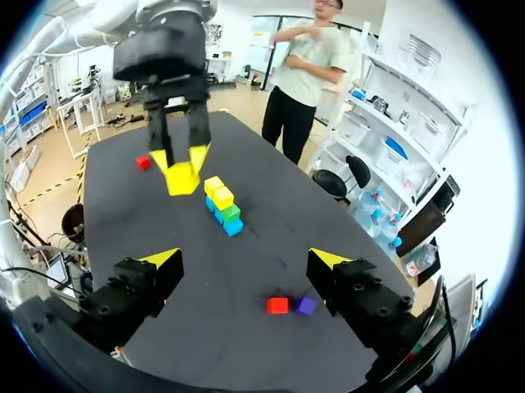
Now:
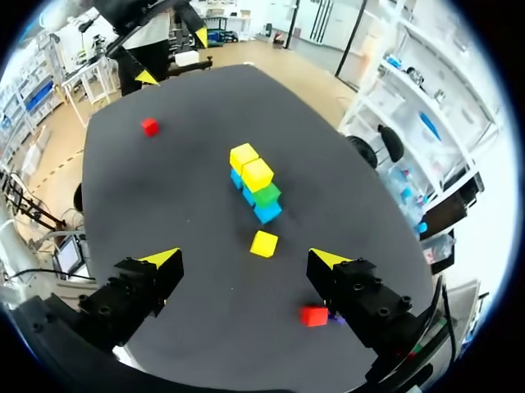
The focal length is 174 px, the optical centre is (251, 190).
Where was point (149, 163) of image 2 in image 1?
[143, 191]
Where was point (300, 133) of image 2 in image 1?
[262, 169]
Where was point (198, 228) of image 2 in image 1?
[181, 239]
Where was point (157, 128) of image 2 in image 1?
[150, 163]
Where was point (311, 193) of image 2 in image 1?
[269, 214]
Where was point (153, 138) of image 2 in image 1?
[146, 172]
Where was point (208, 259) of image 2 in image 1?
[188, 262]
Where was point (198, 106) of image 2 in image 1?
[181, 148]
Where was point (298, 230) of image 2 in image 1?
[258, 241]
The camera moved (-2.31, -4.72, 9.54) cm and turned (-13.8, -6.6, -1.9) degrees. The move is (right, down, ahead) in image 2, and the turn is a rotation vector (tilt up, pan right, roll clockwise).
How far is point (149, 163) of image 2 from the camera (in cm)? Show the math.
In image 1: (143, 191)
Lens distortion: too large to triangulate
Estimated depth ≈ 31.4 cm
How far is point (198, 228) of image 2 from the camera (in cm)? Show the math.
In image 1: (181, 239)
Lens distortion: too large to triangulate
Estimated depth ≈ 26.8 cm
